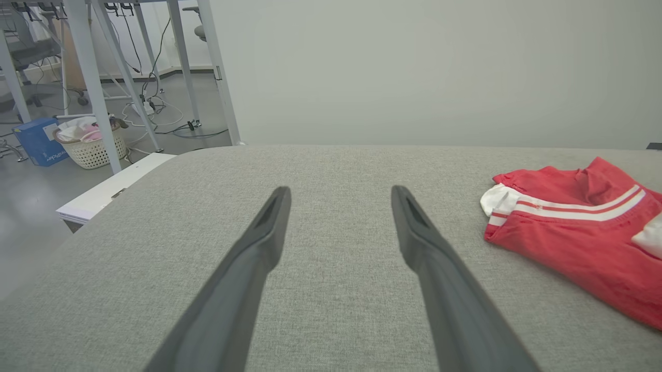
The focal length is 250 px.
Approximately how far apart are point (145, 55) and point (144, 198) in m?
2.617

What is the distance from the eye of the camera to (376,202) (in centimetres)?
30.5

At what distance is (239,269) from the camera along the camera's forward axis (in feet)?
0.218

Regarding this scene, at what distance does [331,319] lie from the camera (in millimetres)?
196

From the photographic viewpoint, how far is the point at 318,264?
236mm

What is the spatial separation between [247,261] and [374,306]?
0.167m

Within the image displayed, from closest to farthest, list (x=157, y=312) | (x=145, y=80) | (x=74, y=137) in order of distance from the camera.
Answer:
(x=157, y=312) < (x=74, y=137) < (x=145, y=80)

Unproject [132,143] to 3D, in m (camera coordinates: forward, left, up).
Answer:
(1.364, 1.097, 0.186)

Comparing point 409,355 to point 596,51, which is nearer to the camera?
point 409,355

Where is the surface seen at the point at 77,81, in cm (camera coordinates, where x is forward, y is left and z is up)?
(201.2, 212.6, 80.4)

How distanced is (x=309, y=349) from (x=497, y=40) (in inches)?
26.50

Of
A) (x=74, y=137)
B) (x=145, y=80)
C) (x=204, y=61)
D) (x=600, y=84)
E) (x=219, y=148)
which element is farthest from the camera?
(x=204, y=61)

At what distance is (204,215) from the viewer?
0.299 metres

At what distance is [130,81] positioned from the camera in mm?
1107

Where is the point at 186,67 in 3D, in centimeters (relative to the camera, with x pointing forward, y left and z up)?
(135.1, 78.1, 59.9)

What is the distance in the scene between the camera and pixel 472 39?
541 millimetres

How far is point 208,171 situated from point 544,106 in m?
0.769

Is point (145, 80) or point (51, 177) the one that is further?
point (145, 80)

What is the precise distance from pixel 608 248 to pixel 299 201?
29.7cm

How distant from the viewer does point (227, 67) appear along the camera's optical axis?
0.639 meters

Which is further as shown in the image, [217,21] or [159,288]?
[217,21]

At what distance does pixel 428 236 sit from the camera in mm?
77

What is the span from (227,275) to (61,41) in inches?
109.42
